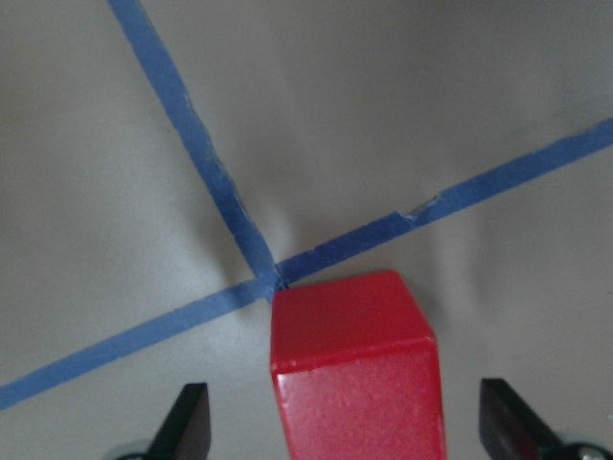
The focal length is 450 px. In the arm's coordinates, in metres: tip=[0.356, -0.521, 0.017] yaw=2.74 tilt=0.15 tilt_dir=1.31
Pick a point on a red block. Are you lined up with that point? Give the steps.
Red block: at (354, 356)
Where the gripper would land: (341, 390)
Error right in the picture ≈ 0.001 m
Error up in the picture ≈ 0.030 m
Picture right, in the arm's axes = (cos(yaw), sin(yaw)) = (cos(2.74), sin(2.74)) = (-0.920, 0.391)
Picture up, in the arm's axes = (-sin(yaw), cos(yaw)) = (-0.391, -0.920)
Move = error right × picture right + error up × picture up = 0.001 × (-0.920, 0.391) + 0.030 × (-0.391, -0.920) = (-0.013, -0.027) m
New position = tip + move = (0.356, -0.521) + (-0.013, -0.027) = (0.343, -0.548) m
Distance to move = √((-0.013)² + (-0.027)²) = 0.030 m
Lined up (within 0.02 m)? 0.030 ≥ 0.02, so no
